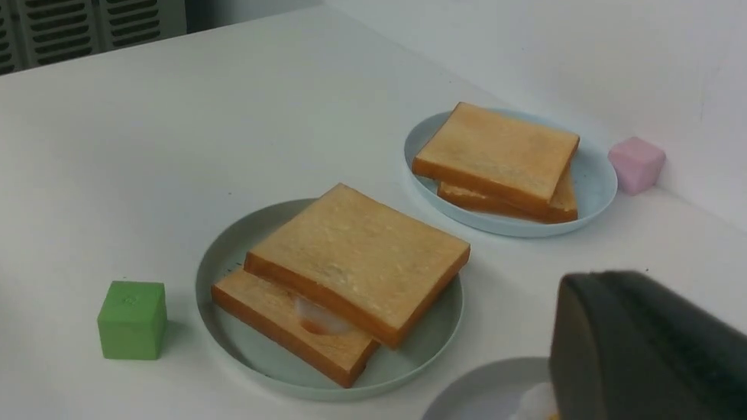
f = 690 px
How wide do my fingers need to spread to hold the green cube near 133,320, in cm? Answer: 4.4
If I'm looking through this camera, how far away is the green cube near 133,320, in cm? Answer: 43.0
